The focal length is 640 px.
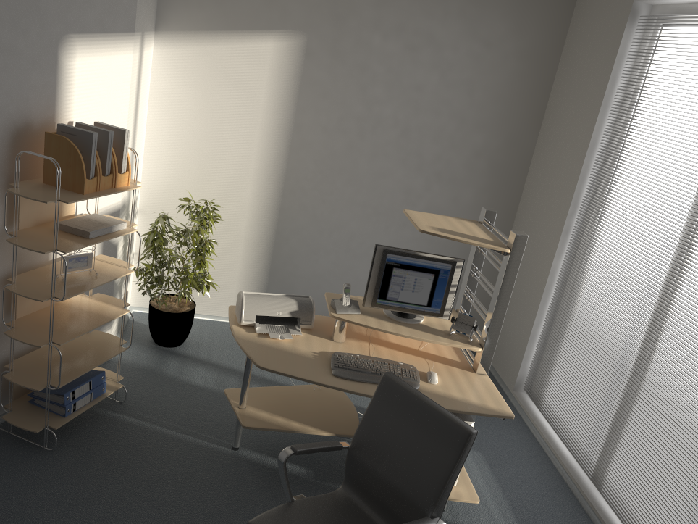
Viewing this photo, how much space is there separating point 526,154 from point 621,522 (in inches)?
111

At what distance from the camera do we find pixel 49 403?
3.54 m

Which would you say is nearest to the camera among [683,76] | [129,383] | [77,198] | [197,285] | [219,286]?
[77,198]

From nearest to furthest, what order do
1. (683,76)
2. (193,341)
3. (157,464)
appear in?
(157,464), (683,76), (193,341)

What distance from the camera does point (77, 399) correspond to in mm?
3564

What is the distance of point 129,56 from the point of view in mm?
3767

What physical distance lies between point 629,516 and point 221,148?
11.9ft

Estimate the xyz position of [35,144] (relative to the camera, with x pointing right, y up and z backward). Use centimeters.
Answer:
(-159, 60, -328)

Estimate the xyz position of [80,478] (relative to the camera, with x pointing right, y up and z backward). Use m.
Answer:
(-1.37, -1.10, -3.28)

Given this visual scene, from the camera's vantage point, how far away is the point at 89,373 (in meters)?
3.73

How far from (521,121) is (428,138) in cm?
77

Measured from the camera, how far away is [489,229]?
3.83 metres

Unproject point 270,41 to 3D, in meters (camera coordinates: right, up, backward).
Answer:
(-0.56, 1.58, -4.62)

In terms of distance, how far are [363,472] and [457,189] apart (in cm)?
302

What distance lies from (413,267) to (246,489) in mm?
1500

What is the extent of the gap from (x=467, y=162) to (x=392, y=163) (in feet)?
2.02

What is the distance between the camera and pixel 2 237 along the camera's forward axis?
3.25 metres

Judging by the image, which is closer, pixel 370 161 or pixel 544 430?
pixel 544 430

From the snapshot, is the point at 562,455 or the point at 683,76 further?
the point at 562,455

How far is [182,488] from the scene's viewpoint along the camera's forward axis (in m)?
3.35

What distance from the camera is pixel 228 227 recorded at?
5050 mm

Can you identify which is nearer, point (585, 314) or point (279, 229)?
point (585, 314)

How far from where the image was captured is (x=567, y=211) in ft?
14.9
